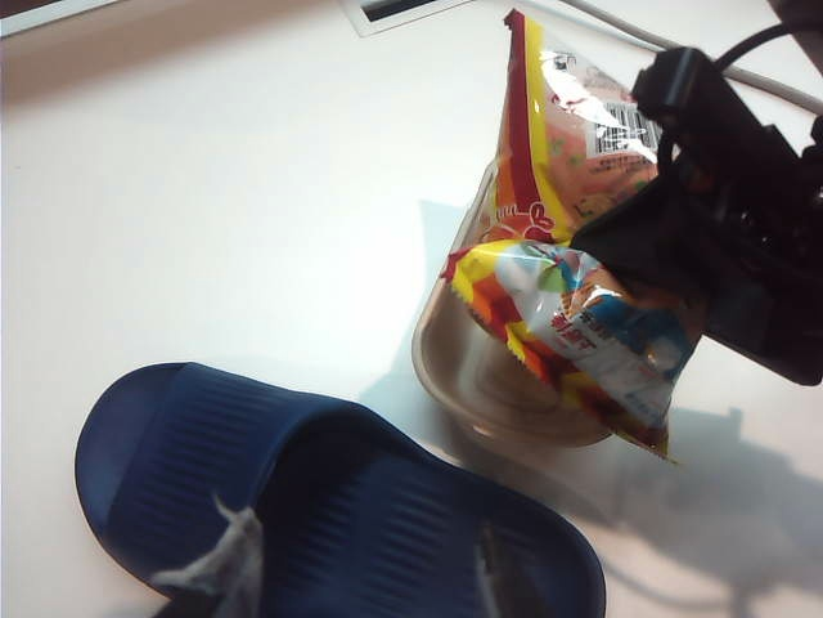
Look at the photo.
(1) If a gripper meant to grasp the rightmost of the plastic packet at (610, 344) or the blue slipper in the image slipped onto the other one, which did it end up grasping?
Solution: the blue slipper
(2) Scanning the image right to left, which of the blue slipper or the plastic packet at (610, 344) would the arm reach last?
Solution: the blue slipper
